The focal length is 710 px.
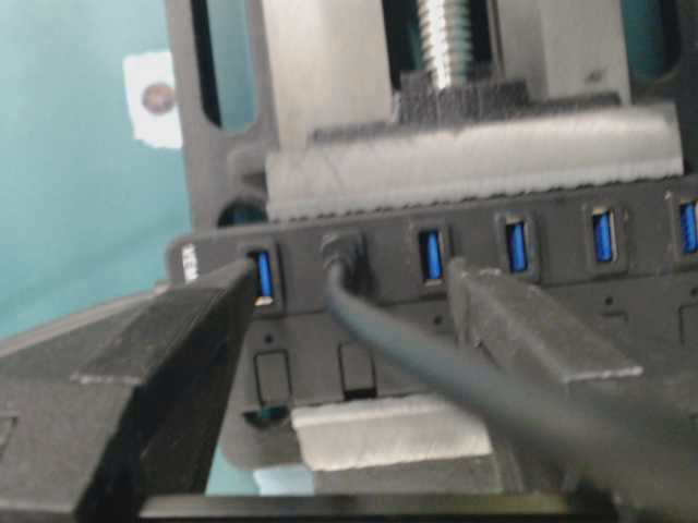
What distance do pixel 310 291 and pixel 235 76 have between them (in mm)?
93

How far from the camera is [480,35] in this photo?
20.8cm

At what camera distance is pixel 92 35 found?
22.8 centimetres

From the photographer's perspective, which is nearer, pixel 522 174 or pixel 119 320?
pixel 119 320

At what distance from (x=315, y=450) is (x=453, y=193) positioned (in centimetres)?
7.1

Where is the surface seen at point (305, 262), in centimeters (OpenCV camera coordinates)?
(-0.9, -0.2, 17.1)

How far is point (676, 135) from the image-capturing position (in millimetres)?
169

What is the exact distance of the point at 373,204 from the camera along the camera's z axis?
0.566 ft

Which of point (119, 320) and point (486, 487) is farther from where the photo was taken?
point (486, 487)

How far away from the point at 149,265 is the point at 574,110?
0.451 feet

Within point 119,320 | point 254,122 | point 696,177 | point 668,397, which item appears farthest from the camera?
point 254,122

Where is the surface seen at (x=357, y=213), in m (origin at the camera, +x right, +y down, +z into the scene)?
(0.003, -0.014, 0.174)

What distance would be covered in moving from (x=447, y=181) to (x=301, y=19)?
6.6 centimetres

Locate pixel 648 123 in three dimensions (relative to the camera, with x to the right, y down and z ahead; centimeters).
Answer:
(7.2, -3.5, 16.9)

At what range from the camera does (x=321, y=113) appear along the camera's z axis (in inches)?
7.75

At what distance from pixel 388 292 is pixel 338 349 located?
0.018 metres

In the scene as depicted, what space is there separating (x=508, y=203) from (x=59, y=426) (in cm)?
12.1

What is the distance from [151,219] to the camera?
0.753 feet

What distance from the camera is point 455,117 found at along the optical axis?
0.577 ft

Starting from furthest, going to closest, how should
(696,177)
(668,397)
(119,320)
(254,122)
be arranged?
(254,122) > (696,177) > (119,320) > (668,397)

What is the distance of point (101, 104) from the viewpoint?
22.9 cm

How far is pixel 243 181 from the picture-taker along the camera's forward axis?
0.708 ft

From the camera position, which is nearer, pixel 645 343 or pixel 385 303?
pixel 645 343
